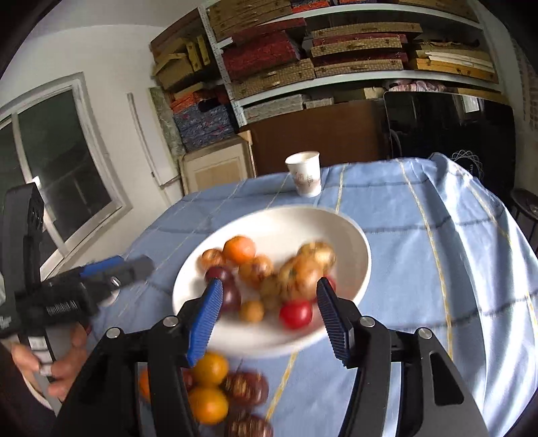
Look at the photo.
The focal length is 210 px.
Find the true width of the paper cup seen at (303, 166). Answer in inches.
It's about 2.4 in across.
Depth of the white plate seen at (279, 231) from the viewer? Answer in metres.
Estimated at 0.343 m.
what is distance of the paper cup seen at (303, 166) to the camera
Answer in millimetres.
402 mm from the camera.
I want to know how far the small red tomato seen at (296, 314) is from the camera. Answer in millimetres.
Looks like 180 mm.
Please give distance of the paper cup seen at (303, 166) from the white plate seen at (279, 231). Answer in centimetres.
Around 15.3 cm.
